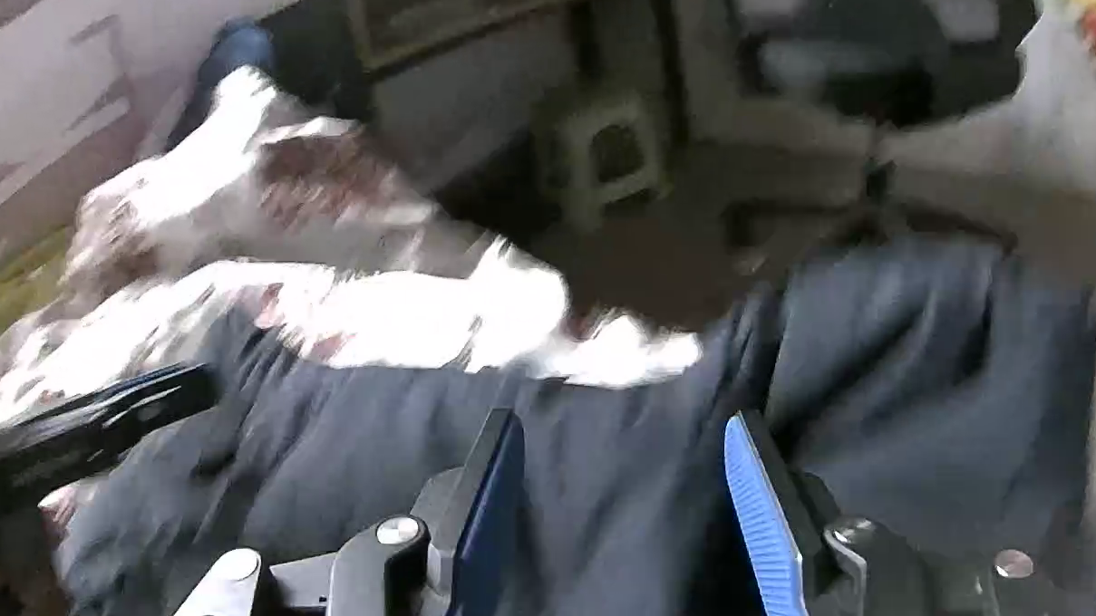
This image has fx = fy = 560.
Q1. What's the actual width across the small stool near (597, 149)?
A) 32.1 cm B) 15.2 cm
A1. A

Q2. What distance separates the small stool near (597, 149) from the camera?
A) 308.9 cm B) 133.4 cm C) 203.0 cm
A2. B

